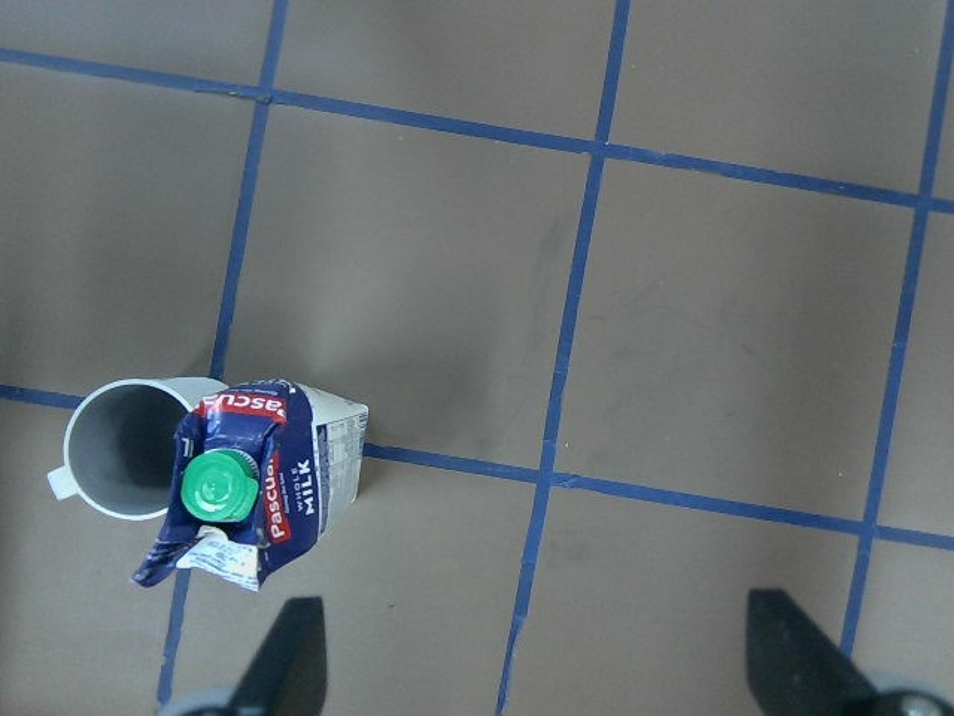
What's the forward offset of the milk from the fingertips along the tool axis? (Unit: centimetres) 13.5 cm
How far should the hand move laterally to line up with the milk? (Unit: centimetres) 10.9 cm to the left
